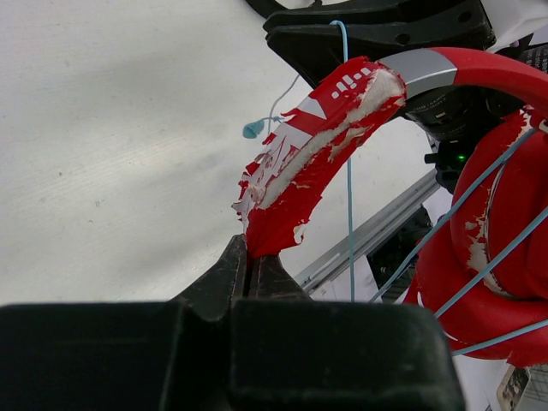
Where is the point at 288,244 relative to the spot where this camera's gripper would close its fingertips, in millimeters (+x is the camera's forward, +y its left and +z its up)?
(-31, -13, 4)

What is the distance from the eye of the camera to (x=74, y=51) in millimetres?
357

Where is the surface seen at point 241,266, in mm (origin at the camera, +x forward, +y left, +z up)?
(107, 8, -18)

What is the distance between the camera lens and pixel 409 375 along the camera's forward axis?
1.18 inches

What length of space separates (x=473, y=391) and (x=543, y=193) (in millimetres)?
800

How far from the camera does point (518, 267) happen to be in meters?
0.14

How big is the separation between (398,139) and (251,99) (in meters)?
0.34

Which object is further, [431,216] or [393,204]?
[431,216]

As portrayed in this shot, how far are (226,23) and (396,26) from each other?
0.34 meters

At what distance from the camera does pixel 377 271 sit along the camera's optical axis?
574mm

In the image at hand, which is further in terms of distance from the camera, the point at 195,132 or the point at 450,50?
the point at 195,132

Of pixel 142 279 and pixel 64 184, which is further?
pixel 142 279

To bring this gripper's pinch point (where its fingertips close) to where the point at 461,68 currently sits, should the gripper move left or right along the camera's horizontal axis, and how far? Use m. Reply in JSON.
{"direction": "right", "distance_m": 0.062}

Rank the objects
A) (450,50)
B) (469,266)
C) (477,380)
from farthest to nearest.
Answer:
(477,380) → (469,266) → (450,50)

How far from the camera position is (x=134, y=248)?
1.215 feet

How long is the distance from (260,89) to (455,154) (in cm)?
28.9

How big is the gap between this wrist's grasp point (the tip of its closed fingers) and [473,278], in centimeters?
10.2

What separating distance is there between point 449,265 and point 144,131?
0.34 m

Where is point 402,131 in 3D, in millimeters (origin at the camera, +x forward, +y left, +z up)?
(676, -272, 156)

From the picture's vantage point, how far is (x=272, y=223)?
11.3 cm

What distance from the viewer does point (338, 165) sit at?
0.10 metres

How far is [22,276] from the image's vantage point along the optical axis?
312 mm

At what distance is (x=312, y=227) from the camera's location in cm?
51.7

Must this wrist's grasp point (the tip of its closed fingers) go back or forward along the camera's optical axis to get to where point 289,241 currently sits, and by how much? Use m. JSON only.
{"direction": "back", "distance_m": 0.032}

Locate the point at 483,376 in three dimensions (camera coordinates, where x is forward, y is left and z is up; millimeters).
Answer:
(761, -494, -384)

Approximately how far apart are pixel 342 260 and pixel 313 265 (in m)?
0.06

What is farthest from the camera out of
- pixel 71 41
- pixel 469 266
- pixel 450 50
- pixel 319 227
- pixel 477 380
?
pixel 477 380
